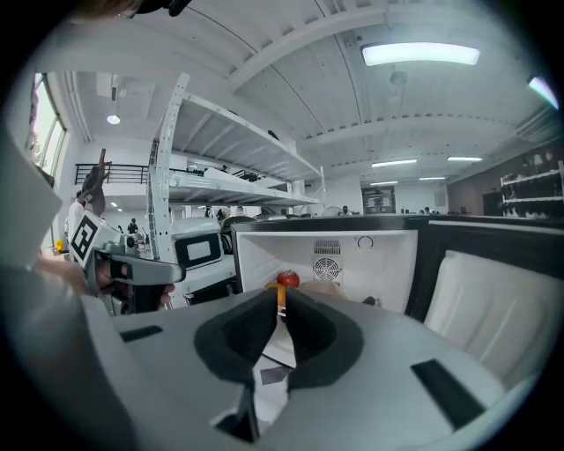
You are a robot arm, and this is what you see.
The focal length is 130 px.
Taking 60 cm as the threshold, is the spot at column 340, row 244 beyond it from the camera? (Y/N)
N
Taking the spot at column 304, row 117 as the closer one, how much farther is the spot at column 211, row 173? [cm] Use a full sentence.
Seen from the camera, the spot at column 211, row 173 lies further off than the spot at column 304, row 117 by about 249 cm.
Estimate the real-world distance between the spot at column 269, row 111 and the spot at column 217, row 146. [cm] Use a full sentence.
The distance separating the spot at column 269, row 111 and the spot at column 217, row 146 is roughly 140 cm.
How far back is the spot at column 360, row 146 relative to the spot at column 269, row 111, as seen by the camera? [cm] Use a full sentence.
Measured from the camera, the spot at column 360, row 146 sits behind the spot at column 269, row 111 by 103 cm.
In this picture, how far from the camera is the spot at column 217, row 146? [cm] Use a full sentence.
From the lens, the spot at column 217, row 146 is about 92 cm away.
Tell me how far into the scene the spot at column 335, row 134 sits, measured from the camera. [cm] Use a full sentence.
From the viewpoint of this photo, the spot at column 335, row 134 is 224 cm away.
